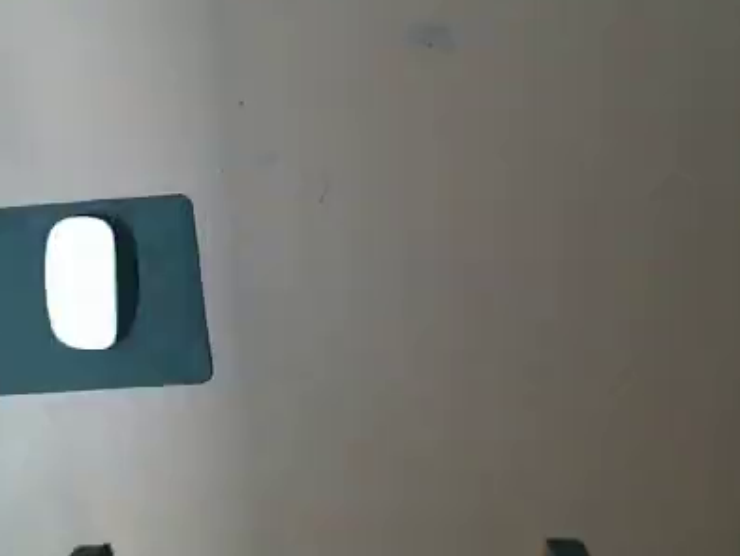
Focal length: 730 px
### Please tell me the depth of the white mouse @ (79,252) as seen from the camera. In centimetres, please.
59.8 centimetres

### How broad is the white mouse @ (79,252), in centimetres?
6.2 centimetres

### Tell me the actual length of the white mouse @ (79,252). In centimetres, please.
11.0 centimetres

